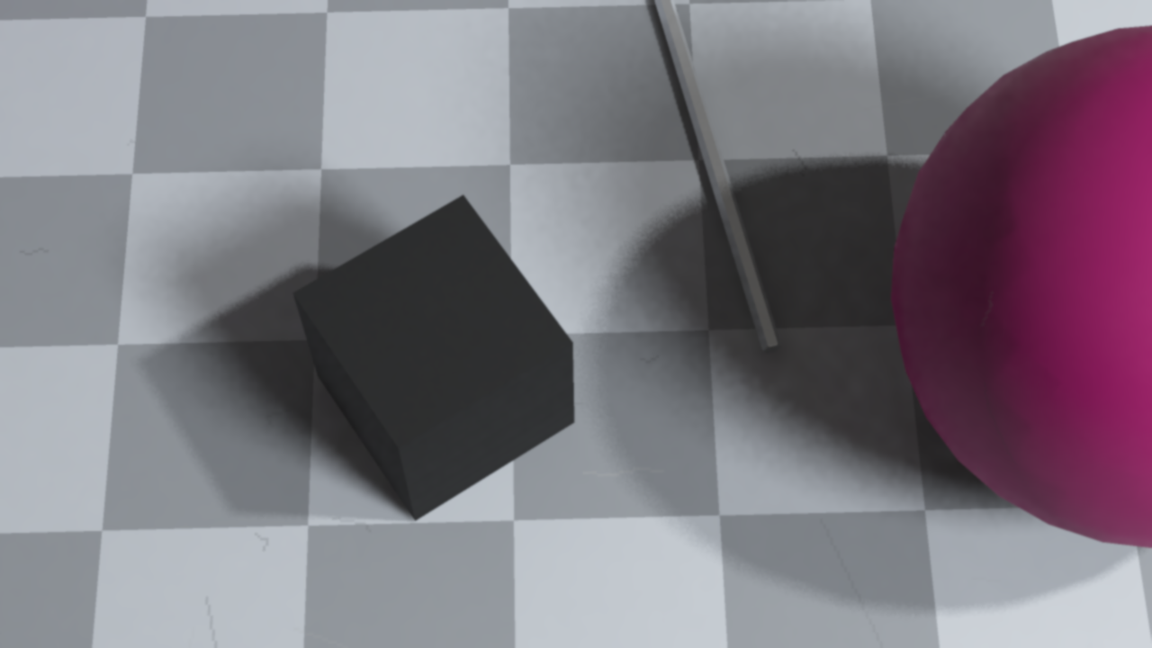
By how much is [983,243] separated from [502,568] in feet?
0.300

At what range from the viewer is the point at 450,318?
290 mm

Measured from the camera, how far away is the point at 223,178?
1.098ft

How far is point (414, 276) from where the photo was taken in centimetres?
29.3

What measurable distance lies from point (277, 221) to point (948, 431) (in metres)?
0.119

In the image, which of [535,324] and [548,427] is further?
[548,427]

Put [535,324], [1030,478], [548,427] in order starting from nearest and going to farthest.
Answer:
1. [1030,478]
2. [535,324]
3. [548,427]

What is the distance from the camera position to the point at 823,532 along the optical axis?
1.005ft

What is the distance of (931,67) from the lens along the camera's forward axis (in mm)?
343

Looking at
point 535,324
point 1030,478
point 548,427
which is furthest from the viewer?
point 548,427

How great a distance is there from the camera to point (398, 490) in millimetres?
306

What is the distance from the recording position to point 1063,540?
0.306 meters

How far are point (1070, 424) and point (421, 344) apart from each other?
0.092 metres

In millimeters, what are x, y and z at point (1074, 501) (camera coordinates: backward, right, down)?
(-267, 67, 24)

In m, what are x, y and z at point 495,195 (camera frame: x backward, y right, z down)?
(-0.333, -0.013, -0.021)

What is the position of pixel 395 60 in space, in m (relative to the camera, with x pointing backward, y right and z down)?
(-0.345, -0.031, -0.046)

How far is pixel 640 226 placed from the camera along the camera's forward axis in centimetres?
33.0

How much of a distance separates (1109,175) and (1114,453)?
0.117 feet

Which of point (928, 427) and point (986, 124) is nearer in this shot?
point (986, 124)

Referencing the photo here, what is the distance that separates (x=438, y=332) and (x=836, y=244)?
0.248 ft

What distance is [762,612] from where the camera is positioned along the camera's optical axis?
0.987 ft

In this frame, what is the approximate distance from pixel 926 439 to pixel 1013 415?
52 mm
